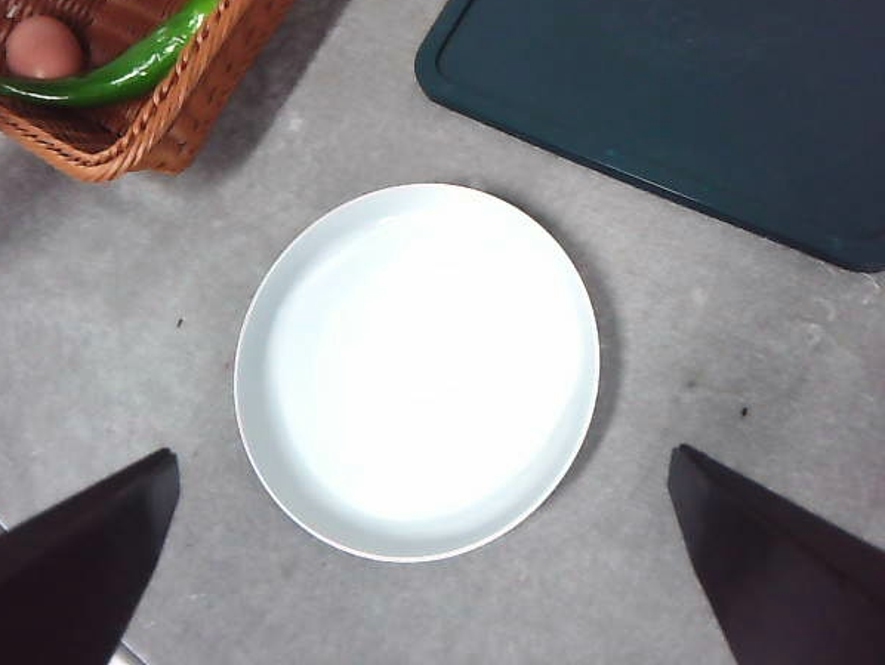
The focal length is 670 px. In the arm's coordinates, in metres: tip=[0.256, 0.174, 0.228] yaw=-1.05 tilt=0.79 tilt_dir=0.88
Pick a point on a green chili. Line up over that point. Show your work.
Green chili: at (116, 65)
Spot straight below the gripper: (568, 521)
Offset right in the image ≈ -0.245 m
Offset up in the image ≈ 0.263 m
Image right, in the arm's axes = (cos(yaw), sin(yaw)) = (cos(-1.05), sin(-1.05)) = (0.498, -0.867)
Image up, in the arm's axes = (-sin(yaw), cos(yaw)) = (0.867, 0.498)
Move = offset right × image right + offset up × image up = -0.245 × (0.498, -0.867) + 0.263 × (0.867, 0.498) = (0.106, 0.343) m
New position = tip + move = (0.256, 0.174) + (0.106, 0.343) = (0.362, 0.517) m
Distance to move = √(0.106² + 0.343²) = 0.359 m
Lined up before the move (within 0.02 m)? 0.359 ≥ 0.02, so no
